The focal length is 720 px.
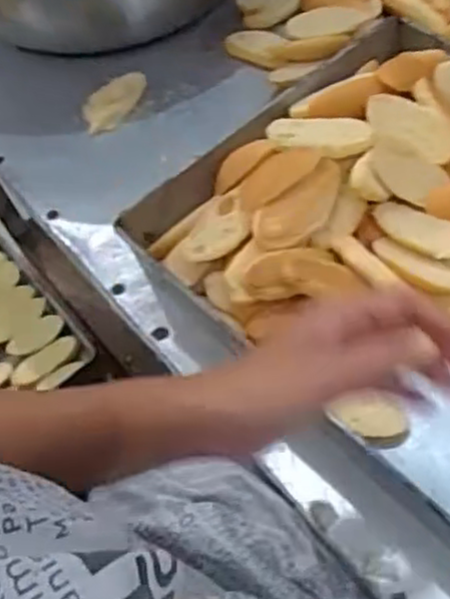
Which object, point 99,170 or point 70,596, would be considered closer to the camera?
point 70,596

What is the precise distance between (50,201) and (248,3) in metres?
0.317

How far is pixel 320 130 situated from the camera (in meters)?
0.608

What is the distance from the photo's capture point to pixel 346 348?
361 mm

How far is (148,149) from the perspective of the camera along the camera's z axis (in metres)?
0.753

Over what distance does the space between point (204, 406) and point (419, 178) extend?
12.41 inches

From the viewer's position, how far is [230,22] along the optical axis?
2.691 feet

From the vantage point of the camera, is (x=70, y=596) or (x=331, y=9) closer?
(x=70, y=596)

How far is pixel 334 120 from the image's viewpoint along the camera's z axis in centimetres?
61.5

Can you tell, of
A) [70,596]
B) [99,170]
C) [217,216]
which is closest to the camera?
[70,596]

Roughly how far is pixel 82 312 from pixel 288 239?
83.7 cm

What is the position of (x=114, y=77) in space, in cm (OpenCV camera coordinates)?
(-11.8, -24.8, 80.7)

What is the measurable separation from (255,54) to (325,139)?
9.61 inches

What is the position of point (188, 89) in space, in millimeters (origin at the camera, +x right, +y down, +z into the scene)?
(-38, -236, 801)

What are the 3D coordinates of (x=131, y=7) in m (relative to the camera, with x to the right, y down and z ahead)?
(-0.101, -0.326, 0.801)

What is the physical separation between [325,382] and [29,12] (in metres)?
0.648

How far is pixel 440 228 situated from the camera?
571 mm

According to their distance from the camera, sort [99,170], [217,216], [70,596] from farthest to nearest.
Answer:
[99,170] > [217,216] > [70,596]

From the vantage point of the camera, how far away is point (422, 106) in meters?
0.609

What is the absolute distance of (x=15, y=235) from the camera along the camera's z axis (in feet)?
4.602

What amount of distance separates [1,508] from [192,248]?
0.333 m

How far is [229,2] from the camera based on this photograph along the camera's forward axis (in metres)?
0.828
